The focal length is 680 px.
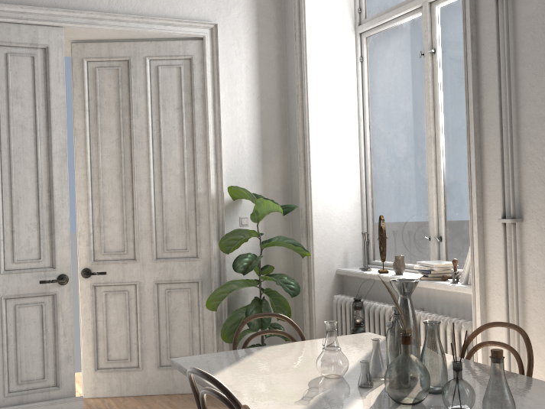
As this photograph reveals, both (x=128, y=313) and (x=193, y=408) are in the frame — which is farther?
(x=128, y=313)

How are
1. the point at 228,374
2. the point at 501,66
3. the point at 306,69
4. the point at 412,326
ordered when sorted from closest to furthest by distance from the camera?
the point at 412,326 → the point at 228,374 → the point at 501,66 → the point at 306,69

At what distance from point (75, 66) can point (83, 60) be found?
0.08 m

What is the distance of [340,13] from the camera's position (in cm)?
548

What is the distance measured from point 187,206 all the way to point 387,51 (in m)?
1.97

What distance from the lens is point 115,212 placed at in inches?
211

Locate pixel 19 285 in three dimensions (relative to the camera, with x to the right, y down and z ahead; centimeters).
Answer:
(-178, 57, 476)

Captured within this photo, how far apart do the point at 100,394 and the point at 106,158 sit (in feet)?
6.09

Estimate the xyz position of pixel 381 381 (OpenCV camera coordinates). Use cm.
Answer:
(42, 68, 262)

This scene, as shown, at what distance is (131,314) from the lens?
5.36 meters

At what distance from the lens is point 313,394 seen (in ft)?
8.15

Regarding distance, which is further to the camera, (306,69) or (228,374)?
(306,69)

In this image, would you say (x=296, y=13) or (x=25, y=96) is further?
(x=296, y=13)

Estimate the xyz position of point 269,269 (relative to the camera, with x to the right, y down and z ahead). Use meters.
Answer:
(-0.02, 0.52, 5.38)

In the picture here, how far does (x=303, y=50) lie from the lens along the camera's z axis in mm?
5353

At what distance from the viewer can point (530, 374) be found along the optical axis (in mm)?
2799

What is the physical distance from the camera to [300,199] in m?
5.42

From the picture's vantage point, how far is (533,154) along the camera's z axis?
331 centimetres

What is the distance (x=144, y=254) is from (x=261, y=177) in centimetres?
112

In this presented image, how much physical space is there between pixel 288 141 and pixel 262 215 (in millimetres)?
867

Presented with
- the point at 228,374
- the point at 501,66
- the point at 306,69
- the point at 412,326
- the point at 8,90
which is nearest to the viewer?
the point at 412,326

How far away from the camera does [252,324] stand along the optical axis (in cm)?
490

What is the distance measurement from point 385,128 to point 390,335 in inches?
119
